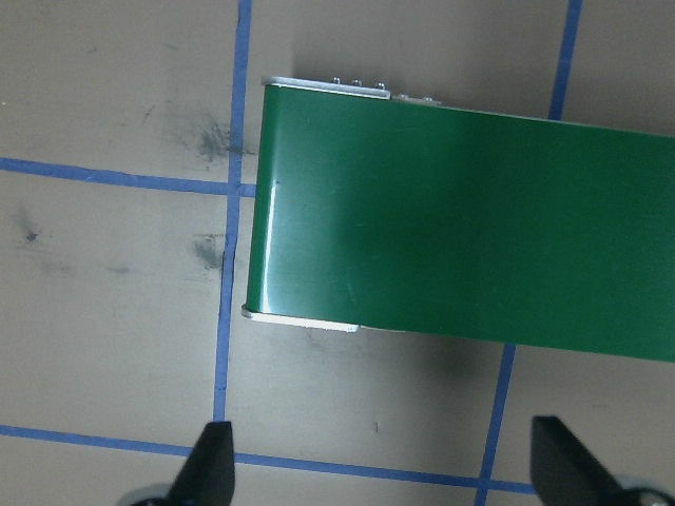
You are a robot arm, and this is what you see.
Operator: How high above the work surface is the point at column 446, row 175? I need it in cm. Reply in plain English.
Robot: The point at column 446, row 175 is 6.9cm above the work surface.
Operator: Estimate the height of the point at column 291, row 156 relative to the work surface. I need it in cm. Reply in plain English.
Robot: Measured up from the work surface, the point at column 291, row 156 is at 6.9cm.
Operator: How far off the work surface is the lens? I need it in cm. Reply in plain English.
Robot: The camera is 38.9cm above the work surface.
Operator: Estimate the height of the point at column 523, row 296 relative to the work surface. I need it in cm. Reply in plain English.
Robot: Relative to the work surface, the height of the point at column 523, row 296 is 7.1cm.
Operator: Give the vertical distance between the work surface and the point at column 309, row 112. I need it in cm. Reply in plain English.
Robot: The point at column 309, row 112 is 7.0cm above the work surface.
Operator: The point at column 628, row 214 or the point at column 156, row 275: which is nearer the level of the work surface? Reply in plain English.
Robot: The one that's lower is the point at column 156, row 275.
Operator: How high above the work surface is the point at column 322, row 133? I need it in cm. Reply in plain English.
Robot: The point at column 322, row 133 is 7.0cm above the work surface.
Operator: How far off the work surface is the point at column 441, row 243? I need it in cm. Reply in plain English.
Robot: Relative to the work surface, the height of the point at column 441, row 243 is 7.0cm.
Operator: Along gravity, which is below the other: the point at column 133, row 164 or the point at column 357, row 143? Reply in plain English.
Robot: Of the point at column 133, row 164 and the point at column 357, row 143, the point at column 133, row 164 is lower.
